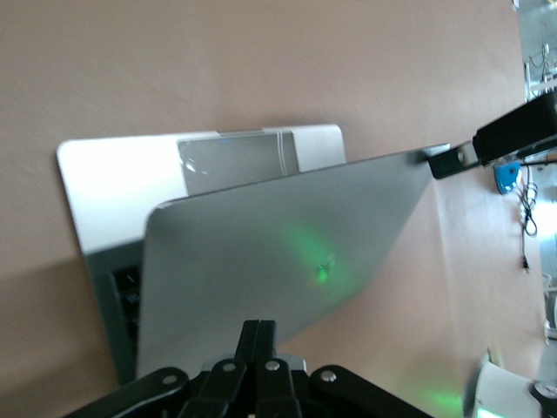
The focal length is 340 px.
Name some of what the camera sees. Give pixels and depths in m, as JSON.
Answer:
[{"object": "lid", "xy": [278, 253], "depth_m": 0.260}]

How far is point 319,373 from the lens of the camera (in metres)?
0.111

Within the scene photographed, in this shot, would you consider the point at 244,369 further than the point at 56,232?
No

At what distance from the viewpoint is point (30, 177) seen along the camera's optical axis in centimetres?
21.4

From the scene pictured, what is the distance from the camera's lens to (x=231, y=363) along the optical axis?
0.388 ft

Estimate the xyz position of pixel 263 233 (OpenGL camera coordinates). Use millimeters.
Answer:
(-12, -14, -233)

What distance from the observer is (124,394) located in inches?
4.00

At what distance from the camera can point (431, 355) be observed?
0.580 m

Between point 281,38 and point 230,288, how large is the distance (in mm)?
283

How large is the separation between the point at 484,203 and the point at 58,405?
867 millimetres

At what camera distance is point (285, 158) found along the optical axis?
357mm

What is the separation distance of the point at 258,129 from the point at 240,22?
106mm

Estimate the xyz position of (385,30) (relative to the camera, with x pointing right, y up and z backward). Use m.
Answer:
(0.164, 0.284, -0.523)

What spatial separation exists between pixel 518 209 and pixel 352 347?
859 mm

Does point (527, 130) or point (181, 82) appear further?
point (527, 130)

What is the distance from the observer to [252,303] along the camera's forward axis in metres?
0.262

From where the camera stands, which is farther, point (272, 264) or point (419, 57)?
point (419, 57)

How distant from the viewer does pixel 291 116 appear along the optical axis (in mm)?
375
